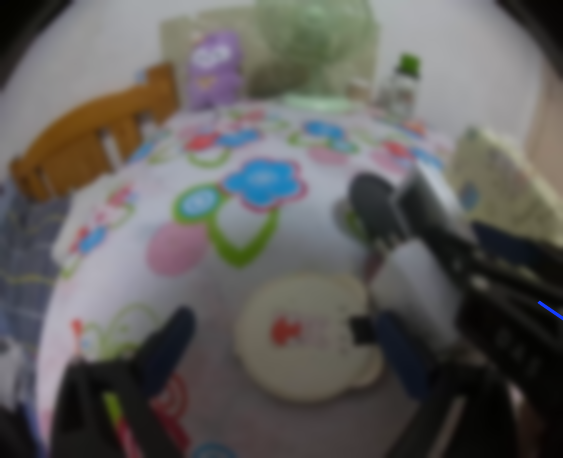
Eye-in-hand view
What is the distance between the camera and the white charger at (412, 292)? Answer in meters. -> Roughly 0.090 m from the viewpoint.
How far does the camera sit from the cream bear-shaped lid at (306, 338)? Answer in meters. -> It's roughly 0.105 m from the lens.
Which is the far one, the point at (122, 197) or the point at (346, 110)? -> The point at (346, 110) sits farther back.
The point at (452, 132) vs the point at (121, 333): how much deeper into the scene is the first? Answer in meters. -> The point at (452, 132) sits 0.468 m further back.
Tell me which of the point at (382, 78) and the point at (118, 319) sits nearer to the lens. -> The point at (118, 319) is closer.
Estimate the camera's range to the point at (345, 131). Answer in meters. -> 0.307 m.
